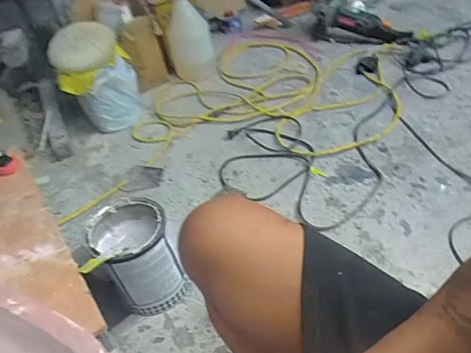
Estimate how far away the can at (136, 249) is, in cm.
85.9
